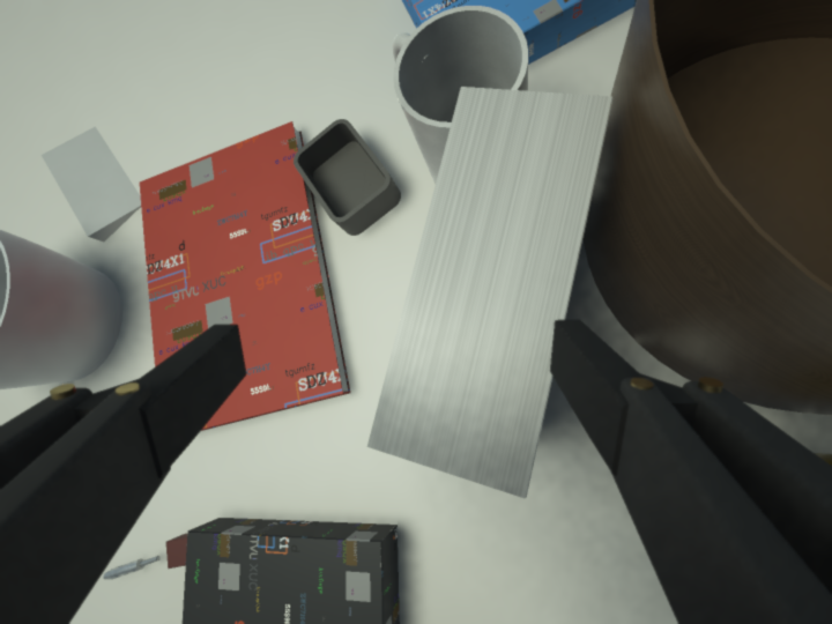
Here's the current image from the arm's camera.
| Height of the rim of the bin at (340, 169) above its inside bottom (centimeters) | 3 cm |
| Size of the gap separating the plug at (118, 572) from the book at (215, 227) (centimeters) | 9 cm |
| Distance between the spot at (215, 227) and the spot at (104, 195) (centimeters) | 15 cm |
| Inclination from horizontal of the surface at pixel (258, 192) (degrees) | 0 degrees |
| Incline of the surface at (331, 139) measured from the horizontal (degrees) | 90 degrees |
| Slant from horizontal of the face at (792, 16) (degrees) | 89 degrees |
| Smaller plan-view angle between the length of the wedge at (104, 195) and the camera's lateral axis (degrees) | 51 degrees |
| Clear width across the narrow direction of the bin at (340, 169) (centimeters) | 5 cm |
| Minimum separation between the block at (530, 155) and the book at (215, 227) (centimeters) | 7 cm |
